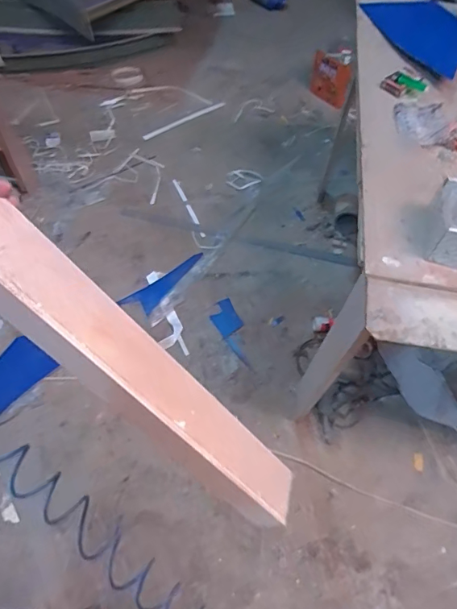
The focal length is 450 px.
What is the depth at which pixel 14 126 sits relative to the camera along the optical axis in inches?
80.98

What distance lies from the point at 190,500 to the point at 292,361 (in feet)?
1.654

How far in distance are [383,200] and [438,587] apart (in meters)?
1.034

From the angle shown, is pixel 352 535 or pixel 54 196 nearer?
pixel 352 535

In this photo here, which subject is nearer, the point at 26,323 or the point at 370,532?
the point at 370,532

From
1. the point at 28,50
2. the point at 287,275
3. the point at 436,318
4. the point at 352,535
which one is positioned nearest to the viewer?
the point at 436,318

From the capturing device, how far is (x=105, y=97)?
2228 millimetres

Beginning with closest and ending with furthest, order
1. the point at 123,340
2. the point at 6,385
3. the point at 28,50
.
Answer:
1. the point at 123,340
2. the point at 6,385
3. the point at 28,50

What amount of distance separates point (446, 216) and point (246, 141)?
152.8 centimetres

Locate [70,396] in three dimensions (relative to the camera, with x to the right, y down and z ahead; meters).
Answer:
(-0.475, 0.268, 1.465)

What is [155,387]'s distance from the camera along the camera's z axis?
1.697ft

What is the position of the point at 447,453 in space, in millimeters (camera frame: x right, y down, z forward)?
(641, 425, 1359)

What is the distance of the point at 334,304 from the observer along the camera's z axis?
161.5 cm

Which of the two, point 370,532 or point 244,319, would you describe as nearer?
point 370,532

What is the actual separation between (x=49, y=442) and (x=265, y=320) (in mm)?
760

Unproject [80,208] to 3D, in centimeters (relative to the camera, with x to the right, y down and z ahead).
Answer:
(-60.7, -40.6, 187.4)

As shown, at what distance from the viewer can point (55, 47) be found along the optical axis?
211.6 cm

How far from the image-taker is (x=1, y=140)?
1.644 meters

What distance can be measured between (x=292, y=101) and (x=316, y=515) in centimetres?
176.6

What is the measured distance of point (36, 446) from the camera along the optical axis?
141.1 cm

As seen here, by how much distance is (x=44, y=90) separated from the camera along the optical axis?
223.8 cm

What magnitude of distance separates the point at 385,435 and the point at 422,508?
20.2cm

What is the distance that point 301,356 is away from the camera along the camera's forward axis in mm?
1542
